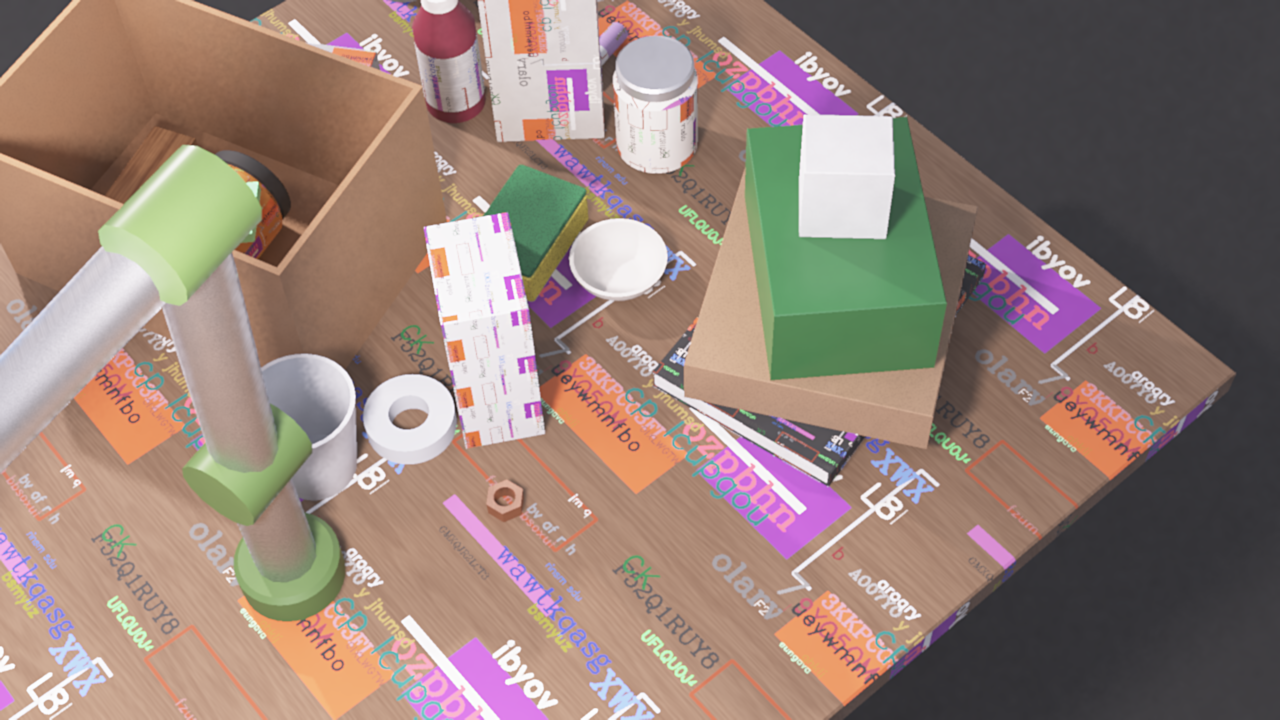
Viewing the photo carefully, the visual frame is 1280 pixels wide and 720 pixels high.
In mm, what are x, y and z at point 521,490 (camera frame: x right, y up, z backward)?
(-89, -98, -1363)

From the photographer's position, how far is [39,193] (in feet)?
4.486

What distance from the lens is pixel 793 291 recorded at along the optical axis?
1.292m

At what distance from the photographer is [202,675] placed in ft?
4.265

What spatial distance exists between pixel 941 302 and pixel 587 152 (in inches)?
16.05

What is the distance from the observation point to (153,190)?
95.3 centimetres

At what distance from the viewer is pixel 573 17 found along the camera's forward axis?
4.767 ft

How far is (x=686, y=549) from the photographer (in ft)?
4.419

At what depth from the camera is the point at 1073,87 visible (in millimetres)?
2410

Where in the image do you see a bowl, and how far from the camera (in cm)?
(618, 259), 149.5 cm

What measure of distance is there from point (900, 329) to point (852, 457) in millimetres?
129

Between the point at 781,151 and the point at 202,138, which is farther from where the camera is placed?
the point at 202,138

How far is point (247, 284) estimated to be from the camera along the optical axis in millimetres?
1322

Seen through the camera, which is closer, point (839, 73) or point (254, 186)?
point (254, 186)

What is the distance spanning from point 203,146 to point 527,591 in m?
0.525

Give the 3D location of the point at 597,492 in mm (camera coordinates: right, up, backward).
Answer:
(-32, -101, -1376)

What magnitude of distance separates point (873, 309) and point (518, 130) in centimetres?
42.2

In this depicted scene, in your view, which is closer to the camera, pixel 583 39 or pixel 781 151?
pixel 781 151

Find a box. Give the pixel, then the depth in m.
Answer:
(846, 176), 1.260 m
